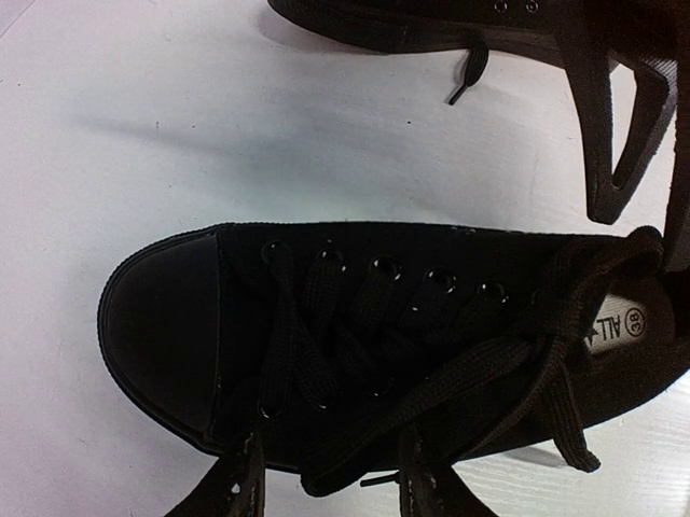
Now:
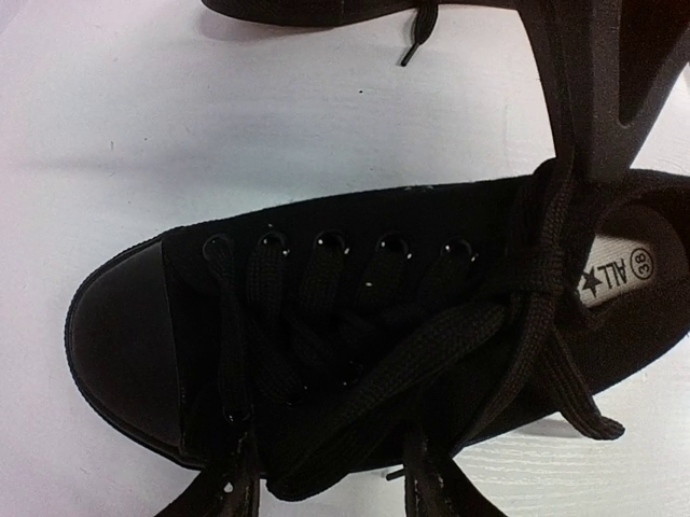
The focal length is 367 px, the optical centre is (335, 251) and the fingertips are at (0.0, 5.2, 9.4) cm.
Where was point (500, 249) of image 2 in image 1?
[527, 295]
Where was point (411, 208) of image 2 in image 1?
[457, 247]
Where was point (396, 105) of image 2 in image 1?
[439, 141]
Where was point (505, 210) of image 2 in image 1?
[534, 262]
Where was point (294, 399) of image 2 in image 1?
[328, 401]
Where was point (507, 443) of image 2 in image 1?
[494, 464]
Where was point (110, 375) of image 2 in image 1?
[147, 356]
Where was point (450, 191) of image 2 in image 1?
[491, 237]
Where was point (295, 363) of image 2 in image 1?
[338, 369]
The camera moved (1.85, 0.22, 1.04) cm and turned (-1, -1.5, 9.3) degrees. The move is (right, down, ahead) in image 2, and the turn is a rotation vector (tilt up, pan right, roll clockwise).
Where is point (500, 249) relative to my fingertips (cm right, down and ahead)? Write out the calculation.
Same point in image 1: (527, 295)
Lens distortion: too large to triangulate
Depth by eye ≈ 8.7 cm
Right of the camera ≈ 4.2 cm
Down from the camera ≈ -0.1 cm
From the fingertips = (right, down, depth) − fingertips = (4.2, -0.1, 8.7) − (0.0, 5.2, 9.4) = (4.2, -5.3, -0.7) cm
Between the fingers? no
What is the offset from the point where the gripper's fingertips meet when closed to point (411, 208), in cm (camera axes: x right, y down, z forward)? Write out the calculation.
Same point in image 1: (457, 247)
Lens distortion: small
With the camera's turn undone = (457, 247) rotated by (1, 1.5, -9.3) degrees = (465, 220)
Shift in x = 465 − 411 = 54 px
Pixels from centre = 465 − 335 = 130 px
Depth = (focal length × move right − pixels from centre × move ahead) / shift = (367 × 1.85 − 130 × 1.04) / 54 = (678.95 − 135.2) / 54 = 543.75 / 54 = 10.1 cm
Right of the camera = (x − centre x) × depth / focal length = (411 − 335) × 10.1 / 367 = 2.1 cm
Down from the camera = (y − centre y) × depth / focal length = (208 − 251) × 10.1 / 367 = -1.2 cm
From the fingertips = (right, down, depth) − fingertips = (2.1, -1.2, 10.1) − (0.0, 5.2, 9.4) = (2.1, -6.4, 0.7) cm
Between the fingers? no
